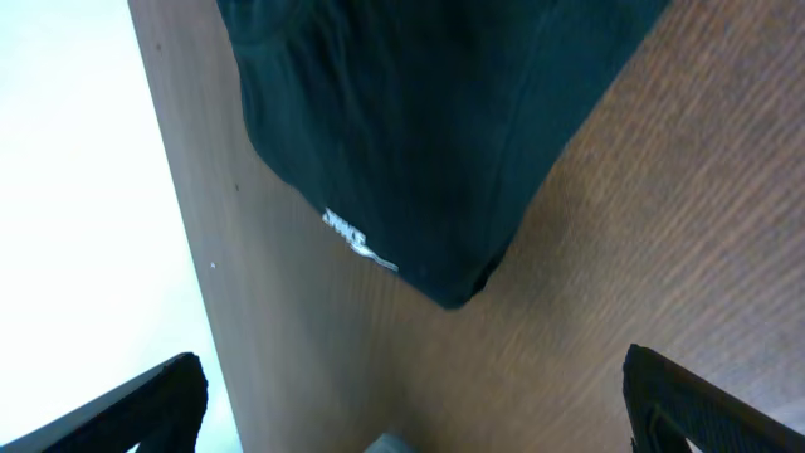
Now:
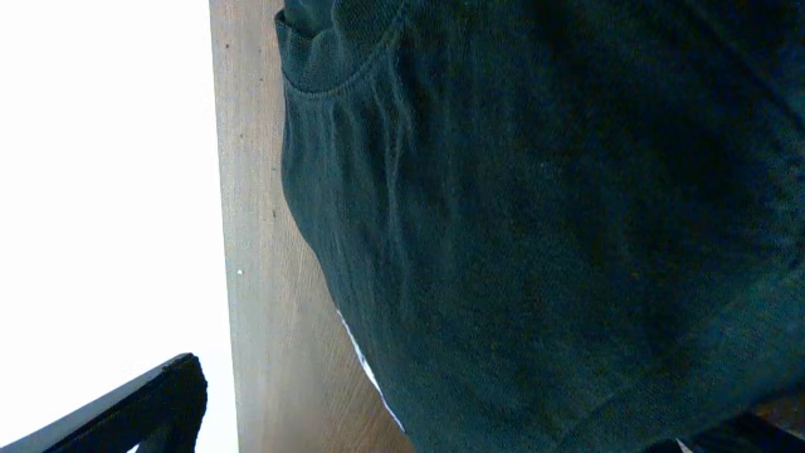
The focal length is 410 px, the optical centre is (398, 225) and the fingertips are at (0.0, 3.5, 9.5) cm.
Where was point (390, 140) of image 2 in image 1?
[334, 45]
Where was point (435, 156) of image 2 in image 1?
[367, 39]
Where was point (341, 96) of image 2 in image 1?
[289, 31]
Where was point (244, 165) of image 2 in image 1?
[197, 155]
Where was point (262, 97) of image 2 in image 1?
[205, 86]
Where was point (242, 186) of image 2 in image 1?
[199, 177]
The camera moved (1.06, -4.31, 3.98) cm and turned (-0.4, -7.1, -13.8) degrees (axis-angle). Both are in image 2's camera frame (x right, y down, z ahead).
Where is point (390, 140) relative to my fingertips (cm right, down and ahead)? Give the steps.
Match in image 1: (334, 45)
Lens distortion: small
Corrected for the turn = (334, 45) rotated by (0.4, 7.1, 13.8) degrees = (430, 39)
Shift in y = 39 − 140 = -101 px
Pixels from centre = 39 − 225 = -186 px
Depth = (focal length × move down − pixels from centre × move ahead) ÷ shift = (410 × (-4.31) − (-186) × 3.98) ÷ (-101) = (-1767.1 − (-740.28)) ÷ (-101) = -1026.82 ÷ (-101) = 10.2 cm
Right of the camera = (x − centre x) × depth ÷ focal length = (390 − 398) × 10.2 ÷ 410 = -0.2 cm
Down from the camera = (y − centre y) × depth ÷ focal length = (140 − 225) × 10.2 ÷ 410 = -2.1 cm
From the fingertips = (right, down, depth) − fingertips = (-0.2, -2.1, 10.2) − (0.0, 3.5, 9.5) = (-0.2, -5.6, 0.7) cm
Between the fingers? no
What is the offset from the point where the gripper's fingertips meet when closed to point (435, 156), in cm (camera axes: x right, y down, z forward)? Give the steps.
Match in image 1: (367, 39)
Lens distortion: small
Corrected for the turn = (367, 39) rotated by (0.4, 7.1, 13.8) degrees = (463, 39)
Shift in y = 39 − 156 = -117 px
Pixels from centre = 39 − 225 = -186 px
Depth = (focal length × move down − pixels from centre × move ahead) ÷ shift = (410 × (-4.31) − (-186) × 3.98) ÷ (-117) = (-1767.1 − (-740.28)) ÷ (-117) = -1026.82 ÷ (-117) = 8.8 cm
Right of the camera = (x − centre x) × depth ÷ focal length = (435 − 398) × 8.8 ÷ 410 = 0.8 cm
Down from the camera = (y − centre y) × depth ÷ focal length = (156 − 225) × 8.8 ÷ 410 = -1.5 cm
From the fingertips = (right, down, depth) − fingertips = (0.8, -1.5, 8.8) − (0.0, 3.5, 9.5) = (0.8, -5.0, -0.7) cm
Between the fingers? no
